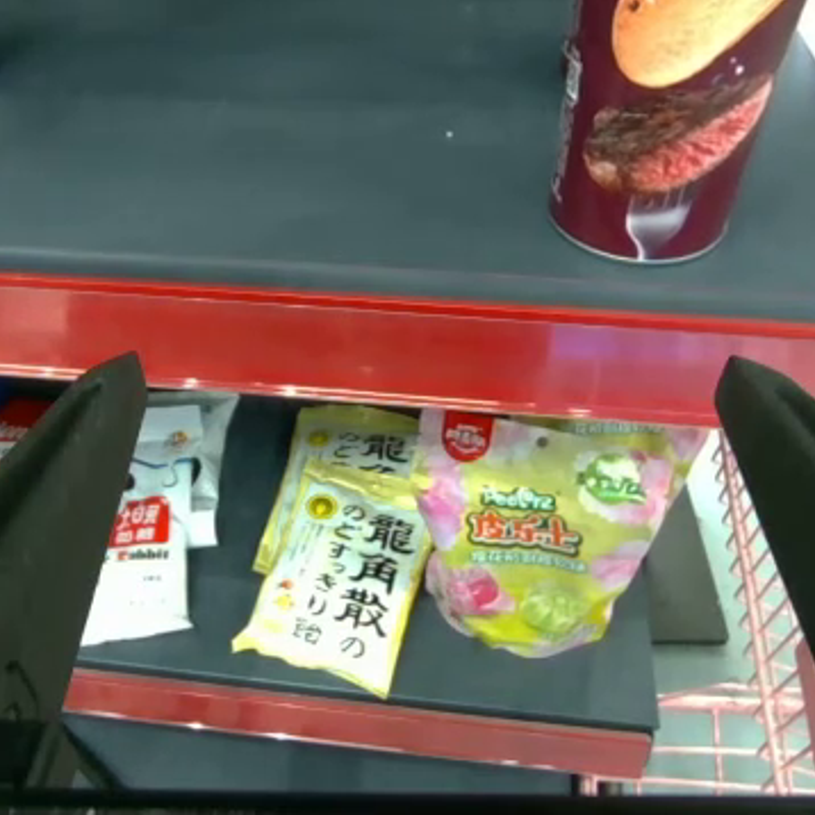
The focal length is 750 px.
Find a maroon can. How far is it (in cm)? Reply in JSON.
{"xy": [674, 55], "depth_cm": 21.6}
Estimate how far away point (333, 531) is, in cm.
64.2
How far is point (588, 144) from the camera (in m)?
0.245
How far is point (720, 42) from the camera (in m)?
0.211
